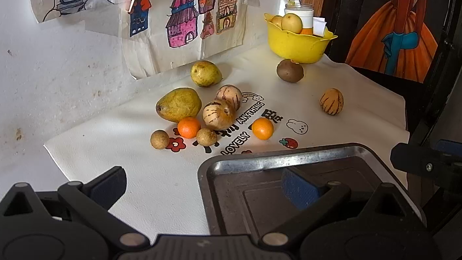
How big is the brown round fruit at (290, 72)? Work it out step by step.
True size ≈ 6.7 cm
Opposite edges: (276, 66), (303, 77)
Apparent size = √((303 - 276)² + (77 - 66)²) = 29 px
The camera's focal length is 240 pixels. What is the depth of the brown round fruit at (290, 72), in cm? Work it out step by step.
Distance from the camera = focal length · true size / apparent size = 240 · 6.7 / 29 = 55.4 cm
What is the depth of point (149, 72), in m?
0.41
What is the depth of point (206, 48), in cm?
52.0
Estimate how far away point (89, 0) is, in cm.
28.8
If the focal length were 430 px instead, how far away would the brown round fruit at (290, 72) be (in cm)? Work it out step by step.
Distance from the camera = focal length · true size / apparent size = 430 · 6.7 / 29 = 99.3 cm
